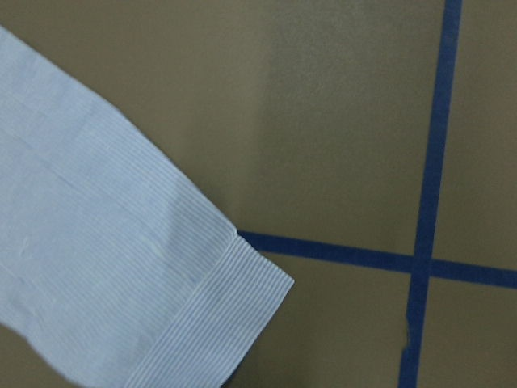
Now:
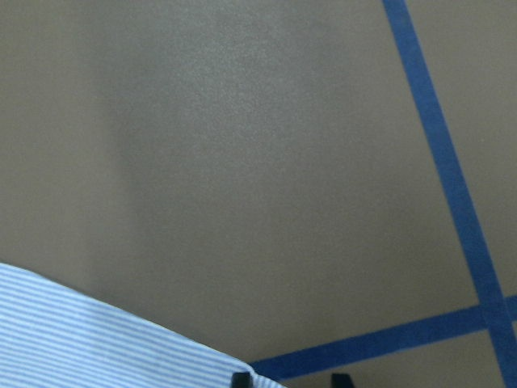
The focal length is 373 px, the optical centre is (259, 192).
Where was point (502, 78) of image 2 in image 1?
[503, 110]
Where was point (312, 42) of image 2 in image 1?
[377, 31]
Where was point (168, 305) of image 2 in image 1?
[205, 173]
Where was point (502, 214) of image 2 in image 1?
[457, 204]
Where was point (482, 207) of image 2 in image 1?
[446, 194]
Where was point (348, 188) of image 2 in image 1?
[358, 144]
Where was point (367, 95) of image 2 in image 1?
[400, 85]
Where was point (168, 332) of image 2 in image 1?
[199, 190]
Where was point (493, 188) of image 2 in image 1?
[459, 184]
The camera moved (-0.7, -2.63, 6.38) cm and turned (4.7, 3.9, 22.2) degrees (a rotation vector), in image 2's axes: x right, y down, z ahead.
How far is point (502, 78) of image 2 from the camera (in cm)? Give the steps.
Same point in image 1: (503, 110)
Lens distortion: small
Corrected for the turn = (503, 110) rotated by (-4.7, -3.9, -22.2) degrees = (424, 67)
Parallax in x = 424 - 502 = -78 px
Pixels from centre = 424 - 259 = 165 px
Depth = (focal length · move right - pixels from centre · move ahead) / parallax = (373 · (-0.7) - 165 · 6.38) / (-78) = (-261.1 - 1052.7) / (-78) = -1313.8 / (-78) = 16.8 cm
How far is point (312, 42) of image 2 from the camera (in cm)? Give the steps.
Same point in image 1: (377, 31)
Lens distortion: small
Corrected for the turn = (377, 31) rotated by (-4.7, -3.9, -22.2) degrees = (287, 41)
Parallax in x = 287 - 312 = -25 px
Pixels from centre = 287 - 259 = 28 px
Depth = (focal length · move right - pixels from centre · move ahead) / parallax = (373 · (-0.7) - 28 · 6.38) / (-25) = (-261.1 - 178.64) / (-25) = -439.74 / (-25) = 17.6 cm
